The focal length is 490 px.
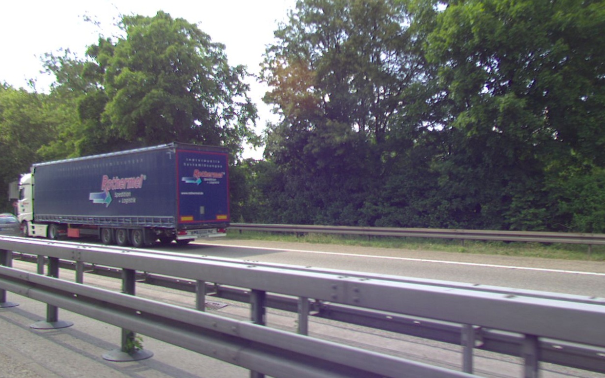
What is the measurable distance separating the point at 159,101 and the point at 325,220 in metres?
12.5

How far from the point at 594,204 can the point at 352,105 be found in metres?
12.7

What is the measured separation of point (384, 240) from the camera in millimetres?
21791

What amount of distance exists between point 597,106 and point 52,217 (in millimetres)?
24995

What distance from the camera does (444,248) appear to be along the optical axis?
1695 centimetres

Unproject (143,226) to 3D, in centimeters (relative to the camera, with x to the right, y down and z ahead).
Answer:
(-637, 147, 1972)

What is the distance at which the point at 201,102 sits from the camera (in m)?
36.4

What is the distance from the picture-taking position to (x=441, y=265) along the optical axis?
13.3m

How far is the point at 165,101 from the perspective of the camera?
29.6m

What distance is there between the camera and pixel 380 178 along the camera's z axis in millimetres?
24256

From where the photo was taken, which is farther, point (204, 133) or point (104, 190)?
point (204, 133)

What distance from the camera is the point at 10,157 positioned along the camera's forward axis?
45.0 metres

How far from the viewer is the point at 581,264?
1293 cm

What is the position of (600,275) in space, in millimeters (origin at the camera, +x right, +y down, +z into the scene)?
(6926, 1953, 11130)

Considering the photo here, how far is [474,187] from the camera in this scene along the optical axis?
1877 cm

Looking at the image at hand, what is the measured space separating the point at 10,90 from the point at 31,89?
12.1m

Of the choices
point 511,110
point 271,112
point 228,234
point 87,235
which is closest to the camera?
point 511,110

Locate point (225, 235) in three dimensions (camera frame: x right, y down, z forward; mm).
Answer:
(-2823, 1679, 18074)

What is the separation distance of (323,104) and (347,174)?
3.60 meters

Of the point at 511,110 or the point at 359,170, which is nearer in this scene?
the point at 511,110

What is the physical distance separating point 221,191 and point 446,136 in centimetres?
1141

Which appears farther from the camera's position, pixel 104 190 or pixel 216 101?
pixel 216 101

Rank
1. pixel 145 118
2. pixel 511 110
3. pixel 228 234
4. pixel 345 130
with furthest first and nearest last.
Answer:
pixel 145 118
pixel 345 130
pixel 228 234
pixel 511 110
